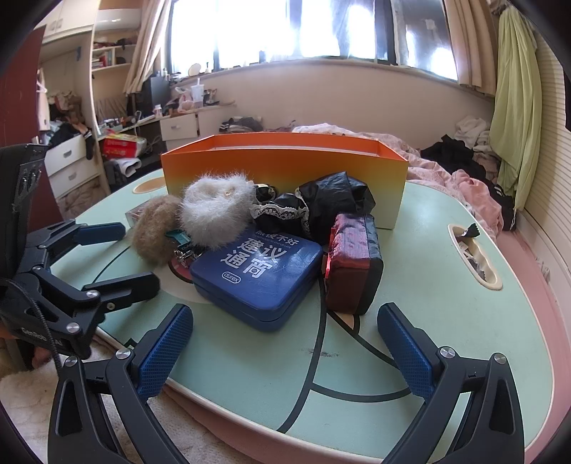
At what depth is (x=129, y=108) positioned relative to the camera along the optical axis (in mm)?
1100

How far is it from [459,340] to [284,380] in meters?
0.09

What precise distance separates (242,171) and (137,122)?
1433mm

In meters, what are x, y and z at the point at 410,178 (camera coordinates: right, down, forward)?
(0.315, -0.161, 0.480)

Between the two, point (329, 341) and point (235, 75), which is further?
point (235, 75)

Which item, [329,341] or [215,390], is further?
[329,341]

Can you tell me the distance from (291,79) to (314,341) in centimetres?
119.5

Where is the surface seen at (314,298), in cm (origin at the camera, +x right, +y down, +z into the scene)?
(1.6, 3.1, 11.7)

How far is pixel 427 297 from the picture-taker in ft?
0.36

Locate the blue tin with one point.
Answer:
(258, 275)

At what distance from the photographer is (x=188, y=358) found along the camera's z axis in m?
0.09

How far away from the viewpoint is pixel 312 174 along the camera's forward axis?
15.5 centimetres

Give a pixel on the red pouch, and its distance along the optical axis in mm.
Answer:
[353, 263], 89 mm

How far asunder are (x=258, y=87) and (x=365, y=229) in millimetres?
1213

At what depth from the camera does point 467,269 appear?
0.13 metres

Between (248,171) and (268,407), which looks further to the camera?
(248,171)

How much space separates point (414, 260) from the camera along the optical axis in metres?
0.14

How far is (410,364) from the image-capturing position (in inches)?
2.54

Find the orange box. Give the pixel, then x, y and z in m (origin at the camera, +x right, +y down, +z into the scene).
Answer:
(285, 170), at (0.000, -0.053, 0.157)

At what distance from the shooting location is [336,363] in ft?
0.28
